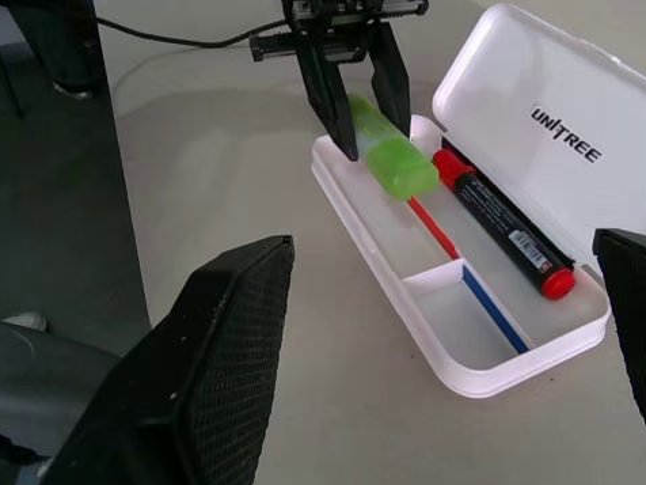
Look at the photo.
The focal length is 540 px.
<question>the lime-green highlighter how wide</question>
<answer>The physical width of the lime-green highlighter comes out to 0.027 m.</answer>
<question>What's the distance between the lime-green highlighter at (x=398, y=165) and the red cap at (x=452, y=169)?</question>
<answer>As the crow flies, the lime-green highlighter at (x=398, y=165) to the red cap at (x=452, y=169) is 0.067 m.</answer>
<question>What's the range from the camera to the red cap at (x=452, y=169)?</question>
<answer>The red cap at (x=452, y=169) sits 0.343 m from the camera.</answer>
